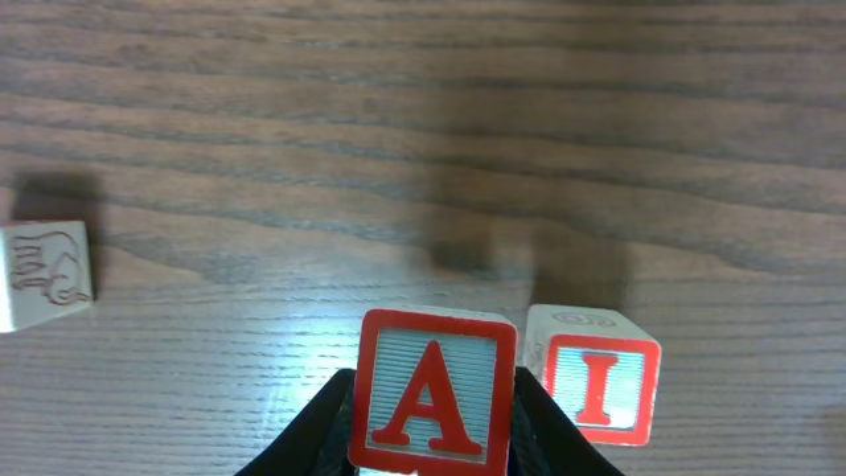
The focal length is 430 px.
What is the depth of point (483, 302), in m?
0.144
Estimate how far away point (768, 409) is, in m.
0.142
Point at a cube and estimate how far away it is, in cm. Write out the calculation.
Location: (432, 397)
Edges: (356, 385), (511, 398)
Size in the image = √((511 − 356)² + (398 − 385)²) = 156 px
Actual size ≈ 2.9 cm
Depth = focal length × actual size / size in the image = 430 × 2.9 / 156 = 8.0 cm
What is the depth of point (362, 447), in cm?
7.9
